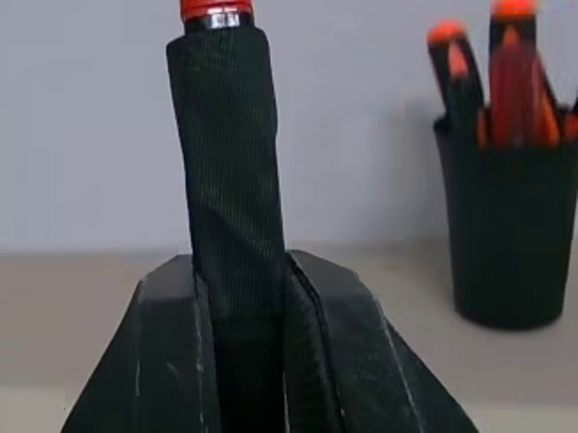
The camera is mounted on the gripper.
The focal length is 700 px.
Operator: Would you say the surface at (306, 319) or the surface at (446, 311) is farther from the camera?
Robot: The surface at (446, 311).
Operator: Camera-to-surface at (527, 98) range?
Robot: 39.4 centimeters.
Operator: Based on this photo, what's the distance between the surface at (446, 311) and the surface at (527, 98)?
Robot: 15.0 centimeters.
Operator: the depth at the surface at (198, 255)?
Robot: 9.0 centimeters.
